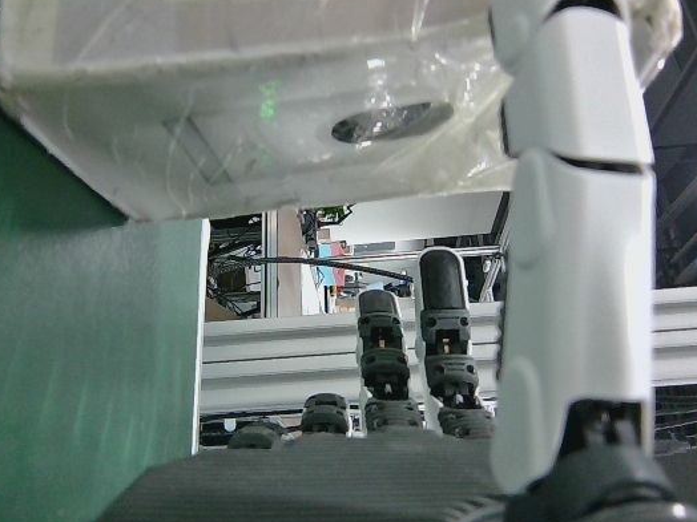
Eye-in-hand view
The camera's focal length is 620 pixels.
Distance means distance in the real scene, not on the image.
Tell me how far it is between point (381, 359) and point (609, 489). 161 mm
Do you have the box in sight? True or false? true
